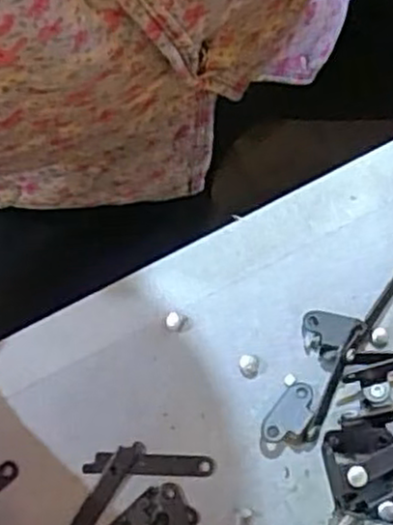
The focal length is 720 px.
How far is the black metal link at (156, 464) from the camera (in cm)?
30.4
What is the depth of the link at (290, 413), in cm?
30.5
